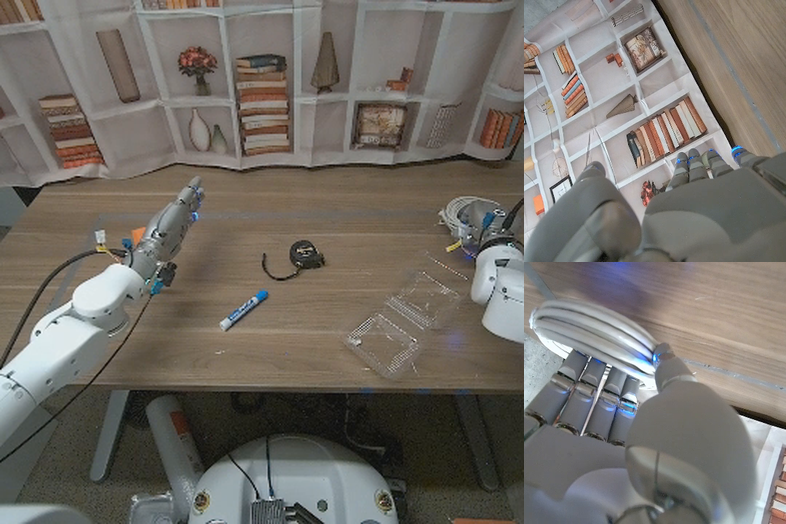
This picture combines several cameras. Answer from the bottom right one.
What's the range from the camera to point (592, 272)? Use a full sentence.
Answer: The camera sees point (592, 272) at a depth of 5.2 in.
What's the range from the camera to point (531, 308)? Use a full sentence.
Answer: The camera sees point (531, 308) at a depth of 9.2 in.
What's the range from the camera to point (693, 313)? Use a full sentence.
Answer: The camera sees point (693, 313) at a depth of 6.2 in.
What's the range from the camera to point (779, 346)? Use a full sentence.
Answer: The camera sees point (779, 346) at a depth of 7.0 in.
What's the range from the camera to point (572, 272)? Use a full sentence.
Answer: The camera sees point (572, 272) at a depth of 5.4 in.
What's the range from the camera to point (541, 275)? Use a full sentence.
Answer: The camera sees point (541, 275) at a depth of 5.9 in.
